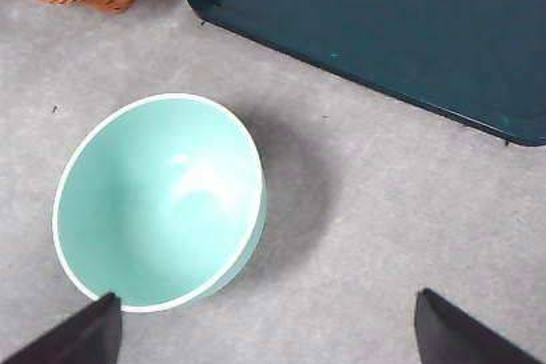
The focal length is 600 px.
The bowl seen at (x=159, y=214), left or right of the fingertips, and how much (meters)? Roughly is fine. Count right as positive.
-0.07
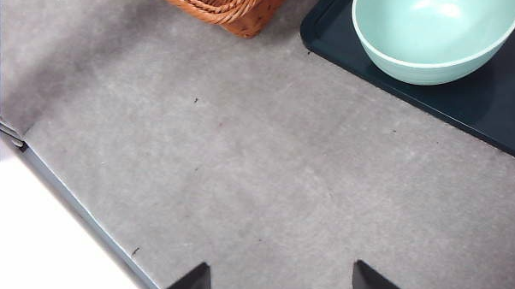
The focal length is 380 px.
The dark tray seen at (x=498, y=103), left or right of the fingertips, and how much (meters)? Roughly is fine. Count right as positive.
+0.17
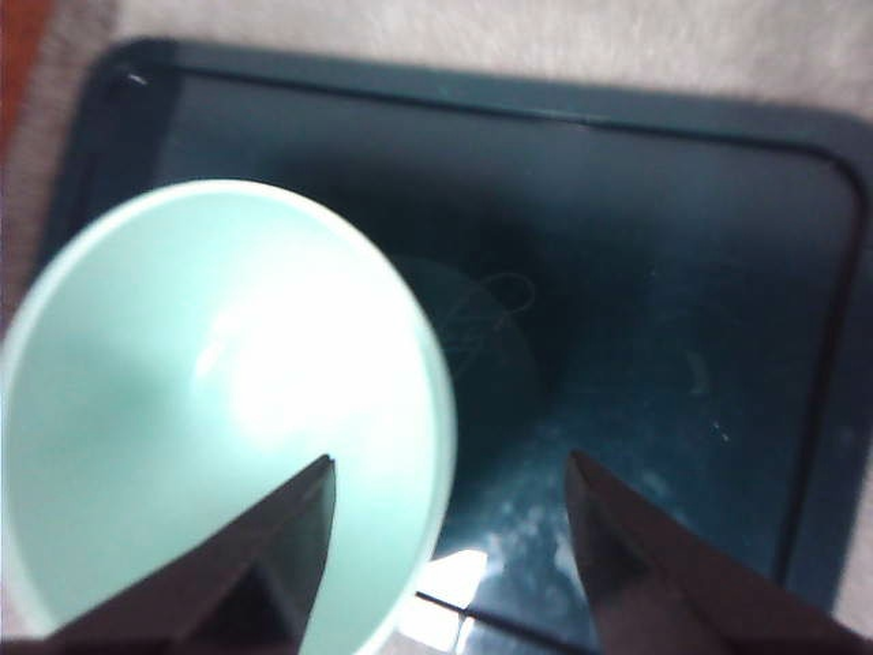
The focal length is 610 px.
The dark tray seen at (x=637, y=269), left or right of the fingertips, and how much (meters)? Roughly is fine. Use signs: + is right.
+0.05
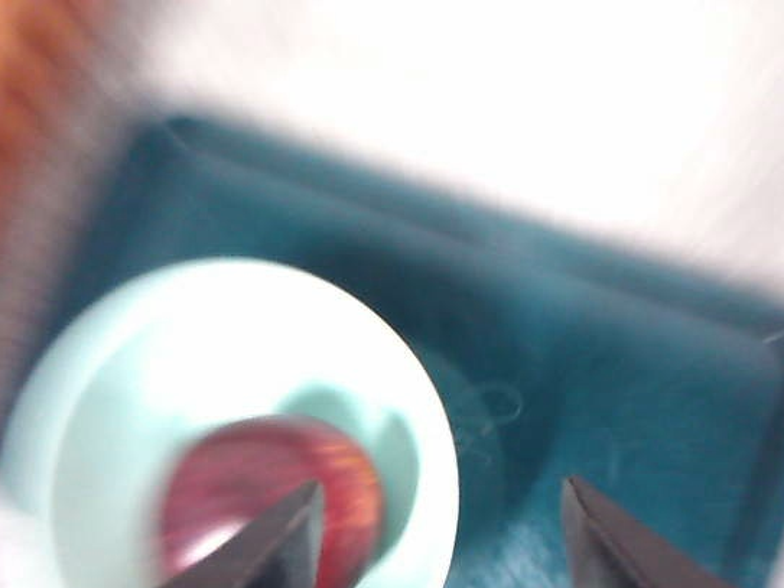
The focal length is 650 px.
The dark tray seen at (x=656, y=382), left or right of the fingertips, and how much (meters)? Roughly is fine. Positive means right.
+0.07
